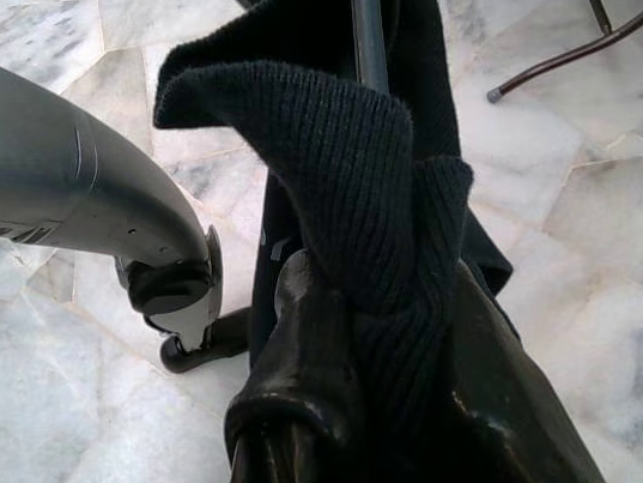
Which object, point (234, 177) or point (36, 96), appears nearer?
point (36, 96)

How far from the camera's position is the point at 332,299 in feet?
0.21

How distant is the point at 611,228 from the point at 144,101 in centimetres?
95.9

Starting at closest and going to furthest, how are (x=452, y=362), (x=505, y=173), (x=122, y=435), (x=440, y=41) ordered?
1. (x=452, y=362)
2. (x=440, y=41)
3. (x=122, y=435)
4. (x=505, y=173)

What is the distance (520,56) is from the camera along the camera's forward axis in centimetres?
106.0

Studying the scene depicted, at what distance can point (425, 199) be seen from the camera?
0.06 meters

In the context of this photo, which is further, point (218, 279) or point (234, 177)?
point (234, 177)

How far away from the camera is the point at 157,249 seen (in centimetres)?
39.2

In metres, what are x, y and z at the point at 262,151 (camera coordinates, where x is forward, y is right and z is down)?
(0.065, -0.008, -0.012)

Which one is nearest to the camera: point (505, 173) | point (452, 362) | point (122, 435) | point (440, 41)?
point (452, 362)

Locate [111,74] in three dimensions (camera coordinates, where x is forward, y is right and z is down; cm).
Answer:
(106.1, -46.7, -37.0)

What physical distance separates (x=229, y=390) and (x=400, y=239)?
0.74 meters

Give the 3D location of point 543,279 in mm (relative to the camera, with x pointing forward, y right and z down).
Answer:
(829, 381, 66)

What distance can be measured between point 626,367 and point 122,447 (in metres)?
0.79

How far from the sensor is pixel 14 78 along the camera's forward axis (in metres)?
0.27

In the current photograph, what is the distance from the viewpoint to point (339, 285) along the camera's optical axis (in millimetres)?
65

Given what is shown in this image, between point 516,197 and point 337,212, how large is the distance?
0.92 m

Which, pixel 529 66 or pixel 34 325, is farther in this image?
pixel 529 66

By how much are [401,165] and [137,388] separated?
31.24 inches

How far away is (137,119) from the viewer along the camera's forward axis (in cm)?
100.1

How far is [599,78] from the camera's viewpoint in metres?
1.03

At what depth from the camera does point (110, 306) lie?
81.8 cm

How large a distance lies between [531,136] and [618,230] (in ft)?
0.80
